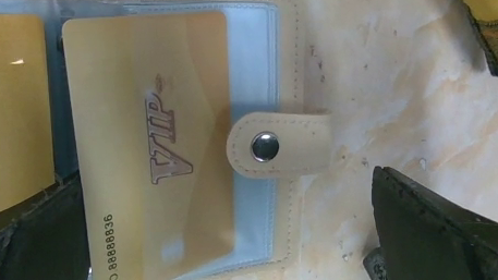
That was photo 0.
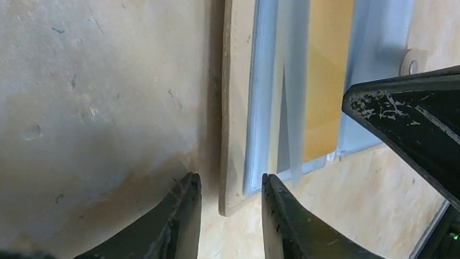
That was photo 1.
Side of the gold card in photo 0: left.
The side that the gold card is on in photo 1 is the right.
